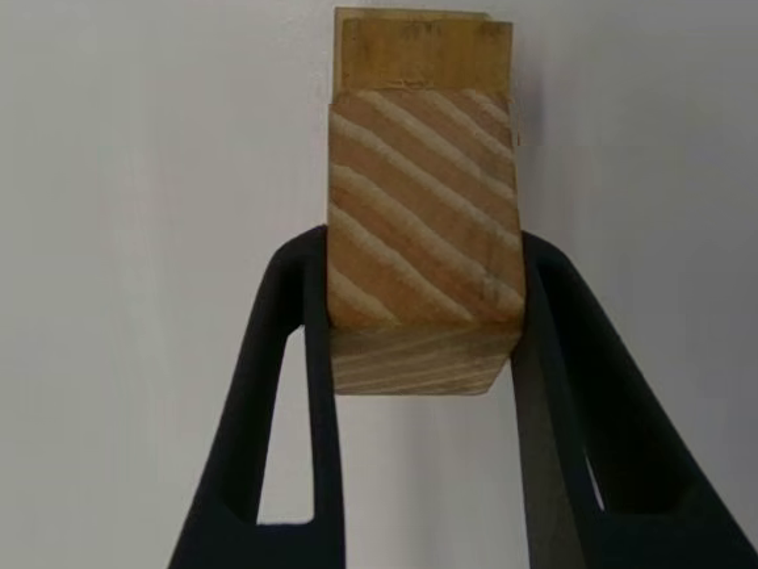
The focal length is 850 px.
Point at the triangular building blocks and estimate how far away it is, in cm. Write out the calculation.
Pixel: (423, 230)
Opposite edges: (327, 201), (518, 201)
Size in pixels = 518 - 327 = 191 px
Physical size ≈ 2.6 cm
Distance from the camera = focal length × physical size / size in pixels = 850 × 2.6 / 191 = 11.6 cm
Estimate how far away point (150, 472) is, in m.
0.230
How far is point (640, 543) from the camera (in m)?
0.078
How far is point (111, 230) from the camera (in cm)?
21.0
